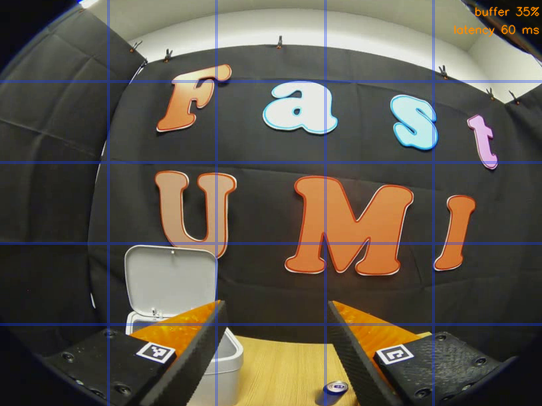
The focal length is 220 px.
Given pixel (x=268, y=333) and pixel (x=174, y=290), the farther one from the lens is pixel (x=268, y=333).
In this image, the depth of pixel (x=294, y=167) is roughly 63.4 cm.
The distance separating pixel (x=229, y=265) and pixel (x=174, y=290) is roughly 26.9 cm.
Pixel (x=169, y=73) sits 75.9 cm from the camera.
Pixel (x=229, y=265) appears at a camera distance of 66.6 cm.
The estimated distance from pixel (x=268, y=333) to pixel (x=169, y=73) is 135.6 cm.
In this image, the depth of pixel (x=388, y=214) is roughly 56.8 cm.
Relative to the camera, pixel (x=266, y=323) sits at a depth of 65.9 cm.
